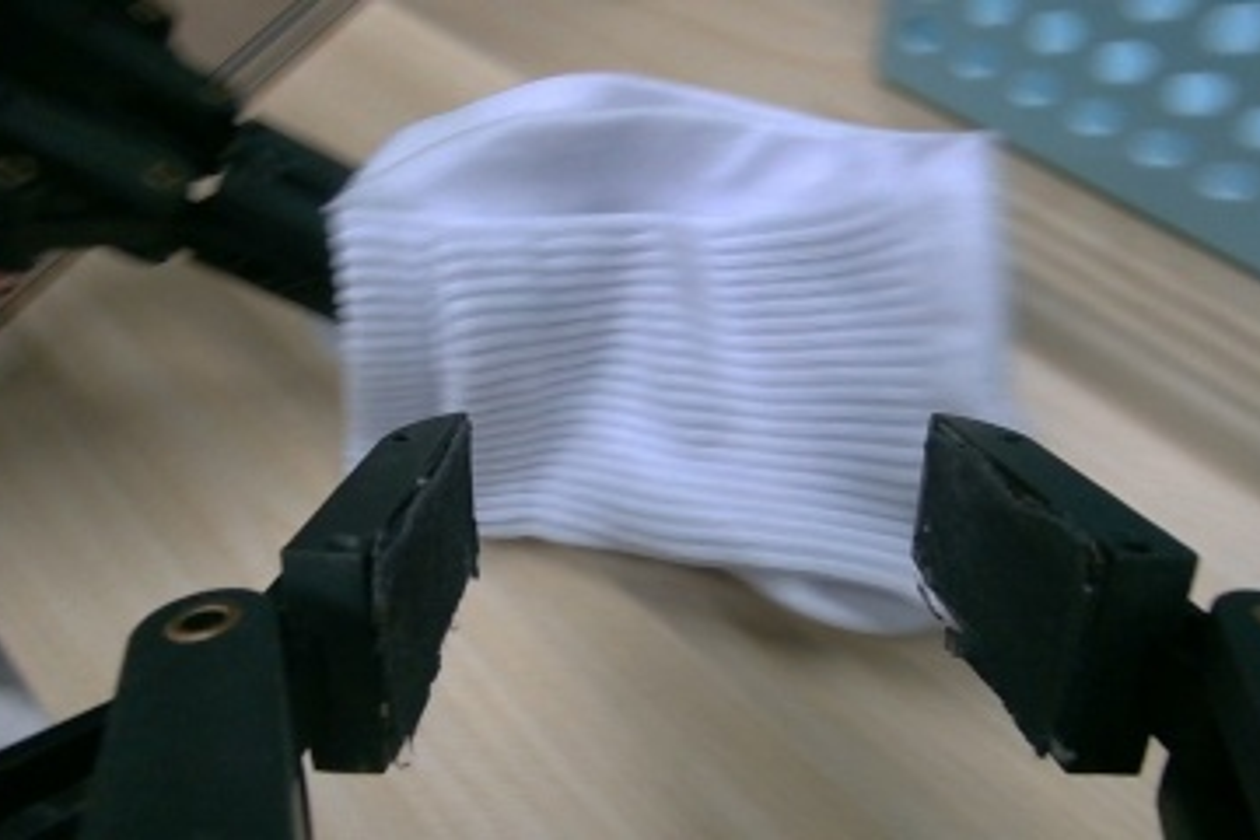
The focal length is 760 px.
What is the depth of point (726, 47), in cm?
22.7
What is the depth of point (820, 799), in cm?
14.8
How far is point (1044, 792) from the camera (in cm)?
14.3
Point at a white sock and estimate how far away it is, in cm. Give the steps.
Pixel: (663, 351)
Edges: (339, 286), (1009, 396)
Size in the image = √((1009 - 339)² + (396 - 286)²) = 679 px
Real size ≈ 14.2 cm
Depth = focal length · real size / size in the image = 760 · 14.2 / 679 = 15.9 cm
